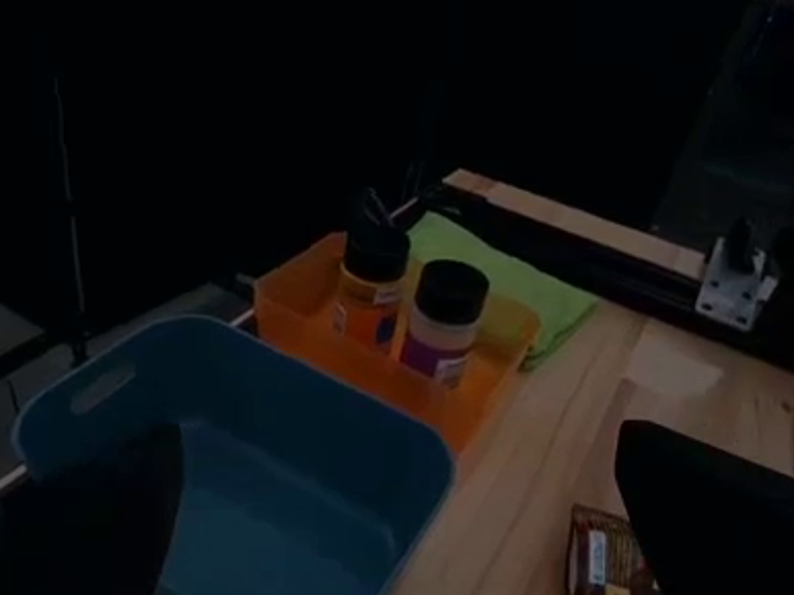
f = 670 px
Query: Distance between end-effector fingertips and the blue bin seen at (317, 474)?
[A] 9.8 centimetres
[B] 17.7 centimetres
[C] 32.0 centimetres
Result: C
Query: What's the lateral misalignment of the orange bin seen at (295, 291) relative to the jaws?
[A] 5.3 centimetres to the right
[B] 5.3 centimetres to the left
Result: B
Query: Can you tell how far the orange bin seen at (295, 291) is from the camera?
[A] 92.0 centimetres
[B] 51.7 centimetres
Result: B
